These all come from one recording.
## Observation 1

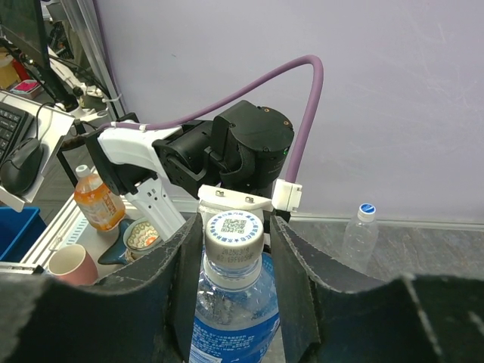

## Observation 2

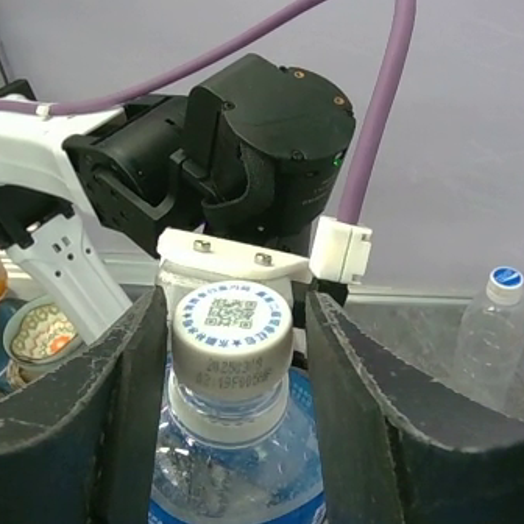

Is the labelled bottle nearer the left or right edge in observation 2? Right.
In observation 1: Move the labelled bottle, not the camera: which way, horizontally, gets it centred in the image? Left.
